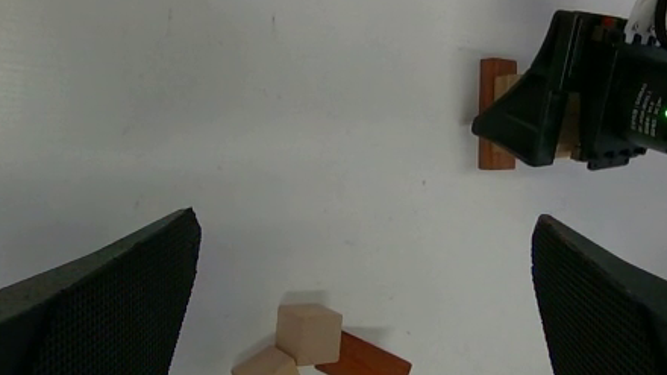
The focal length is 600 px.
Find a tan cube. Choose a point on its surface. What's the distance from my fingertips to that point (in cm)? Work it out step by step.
Where the fingertips would meet: at (360, 222), depth ≈ 14.9 cm
Tan cube: at (311, 328), depth ≈ 36.1 cm
Forward = object depth - fingertip depth = 36.1 - 14.9 = 21.2 cm
Right of the fingertips ≈ -3.8 cm
Down from the fingertips ≈ 9.0 cm
Total distance = sqrt(forward^2 + right^2 + down^2) = sqrt(21.2^2 + (-3.8)^2 + 9.0^2) = 23.3 cm
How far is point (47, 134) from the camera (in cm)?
29.8
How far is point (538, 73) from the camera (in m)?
0.386
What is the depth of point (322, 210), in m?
0.396
